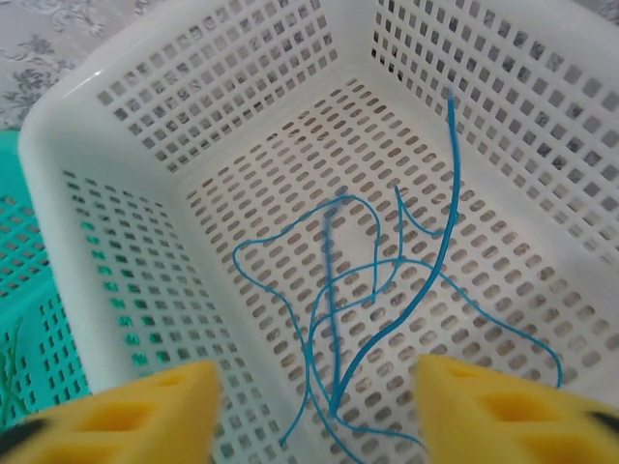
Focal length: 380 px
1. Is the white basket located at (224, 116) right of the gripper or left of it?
left
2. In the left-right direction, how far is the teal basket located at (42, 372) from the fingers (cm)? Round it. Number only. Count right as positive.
-21
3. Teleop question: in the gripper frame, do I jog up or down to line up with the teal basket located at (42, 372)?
down
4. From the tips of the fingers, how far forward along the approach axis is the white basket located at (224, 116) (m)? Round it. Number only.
0.23
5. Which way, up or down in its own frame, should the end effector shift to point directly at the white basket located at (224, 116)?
up
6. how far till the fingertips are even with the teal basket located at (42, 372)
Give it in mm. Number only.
146
